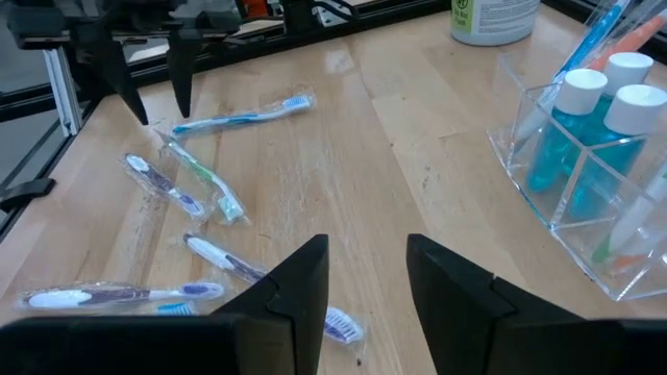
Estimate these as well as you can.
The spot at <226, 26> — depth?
about 33.5 cm
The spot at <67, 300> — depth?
about 27.0 cm
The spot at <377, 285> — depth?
about 24.0 cm
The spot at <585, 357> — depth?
about 4.0 cm
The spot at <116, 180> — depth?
about 39.1 cm
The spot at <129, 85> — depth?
about 30.1 cm
